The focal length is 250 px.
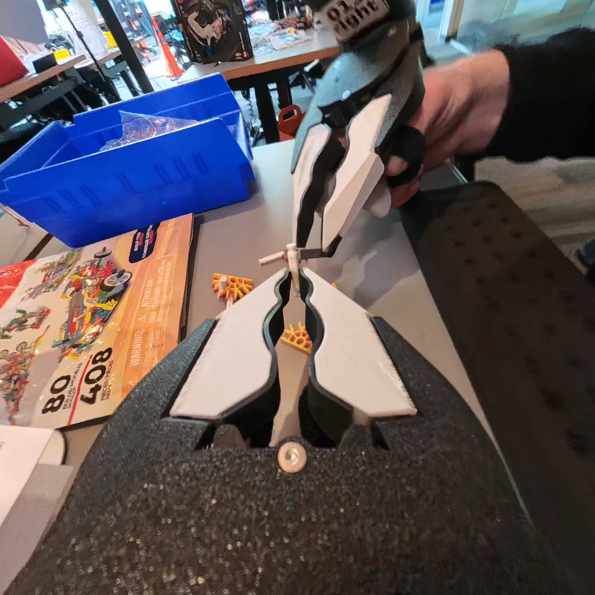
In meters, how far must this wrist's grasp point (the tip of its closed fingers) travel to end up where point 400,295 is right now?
0.111

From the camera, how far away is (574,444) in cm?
12.4

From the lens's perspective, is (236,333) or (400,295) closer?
(236,333)

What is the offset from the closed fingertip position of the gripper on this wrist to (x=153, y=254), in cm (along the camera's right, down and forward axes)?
(-16.5, -3.4, 13.5)

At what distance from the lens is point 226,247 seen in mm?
297

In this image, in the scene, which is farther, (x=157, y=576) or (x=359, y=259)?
(x=359, y=259)

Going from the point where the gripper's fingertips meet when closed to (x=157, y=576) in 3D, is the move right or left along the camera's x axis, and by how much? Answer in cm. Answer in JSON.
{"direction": "left", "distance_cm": 2.1}

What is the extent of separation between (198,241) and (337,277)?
0.611ft

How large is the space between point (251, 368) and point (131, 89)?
410.1cm

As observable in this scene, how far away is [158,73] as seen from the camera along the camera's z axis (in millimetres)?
3822

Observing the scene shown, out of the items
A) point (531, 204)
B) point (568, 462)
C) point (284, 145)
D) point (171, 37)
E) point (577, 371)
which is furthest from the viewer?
point (171, 37)

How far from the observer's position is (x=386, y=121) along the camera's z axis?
147mm

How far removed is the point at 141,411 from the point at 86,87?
123.15 inches

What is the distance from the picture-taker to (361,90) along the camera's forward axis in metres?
0.166

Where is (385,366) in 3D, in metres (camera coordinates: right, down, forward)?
(0.027, 0.021, 0.076)

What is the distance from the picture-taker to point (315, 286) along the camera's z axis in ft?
0.378

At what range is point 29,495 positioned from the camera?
121 millimetres

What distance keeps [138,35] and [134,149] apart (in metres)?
5.888

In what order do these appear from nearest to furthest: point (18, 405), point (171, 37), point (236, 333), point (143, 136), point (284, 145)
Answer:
1. point (236, 333)
2. point (18, 405)
3. point (143, 136)
4. point (284, 145)
5. point (171, 37)

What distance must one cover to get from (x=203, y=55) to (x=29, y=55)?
4.978 ft

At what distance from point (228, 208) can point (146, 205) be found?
0.339ft

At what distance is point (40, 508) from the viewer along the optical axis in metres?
0.122

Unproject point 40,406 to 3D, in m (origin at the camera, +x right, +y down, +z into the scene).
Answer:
(-0.214, 0.091, 0.207)

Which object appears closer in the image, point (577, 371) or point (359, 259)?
point (577, 371)

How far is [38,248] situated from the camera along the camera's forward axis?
0.377m

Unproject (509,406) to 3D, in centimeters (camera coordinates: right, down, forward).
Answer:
(12.2, 6.2, 14.4)

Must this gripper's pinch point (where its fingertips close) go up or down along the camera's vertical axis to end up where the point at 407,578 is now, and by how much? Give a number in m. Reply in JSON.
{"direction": "down", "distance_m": 0.057}
